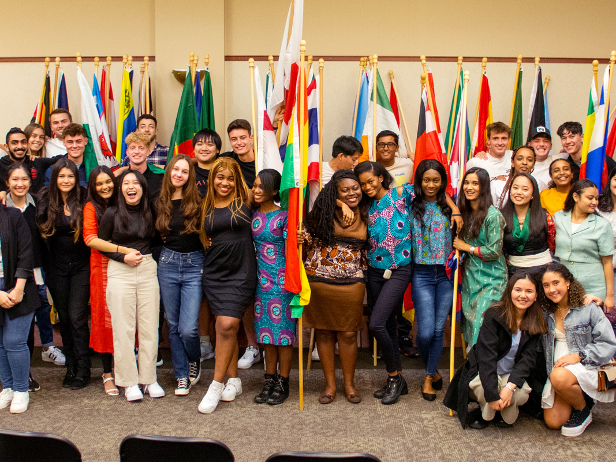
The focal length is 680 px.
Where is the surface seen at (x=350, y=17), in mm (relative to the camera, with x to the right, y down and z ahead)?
(373, -1883, 6006)

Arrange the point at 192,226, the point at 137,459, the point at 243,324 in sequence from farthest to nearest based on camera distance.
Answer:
the point at 243,324 > the point at 192,226 > the point at 137,459

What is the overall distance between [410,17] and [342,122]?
1090 mm

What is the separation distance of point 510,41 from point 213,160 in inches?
124

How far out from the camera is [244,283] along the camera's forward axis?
3802mm

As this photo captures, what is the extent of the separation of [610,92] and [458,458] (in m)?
4.08

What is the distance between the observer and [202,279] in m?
3.88

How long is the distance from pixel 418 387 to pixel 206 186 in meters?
1.76

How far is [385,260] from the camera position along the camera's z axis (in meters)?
3.77

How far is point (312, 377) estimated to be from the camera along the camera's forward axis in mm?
4338

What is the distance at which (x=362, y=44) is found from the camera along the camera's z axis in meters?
6.02

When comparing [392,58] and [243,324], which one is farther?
[392,58]

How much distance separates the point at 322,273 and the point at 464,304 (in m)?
0.85

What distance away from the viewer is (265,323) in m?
3.82

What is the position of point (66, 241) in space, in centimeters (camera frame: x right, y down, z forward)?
(-138, 6, 397)

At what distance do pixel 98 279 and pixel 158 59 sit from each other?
8.57 feet

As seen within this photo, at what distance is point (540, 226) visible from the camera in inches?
147

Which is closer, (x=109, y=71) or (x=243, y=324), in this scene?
(x=243, y=324)

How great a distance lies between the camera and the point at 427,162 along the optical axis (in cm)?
383

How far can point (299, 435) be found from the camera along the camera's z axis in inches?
135

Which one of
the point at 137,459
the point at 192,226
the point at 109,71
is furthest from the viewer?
the point at 109,71

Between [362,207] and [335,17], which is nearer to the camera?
[362,207]

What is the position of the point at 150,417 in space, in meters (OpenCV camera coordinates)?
(-0.84, 1.00, 3.71)
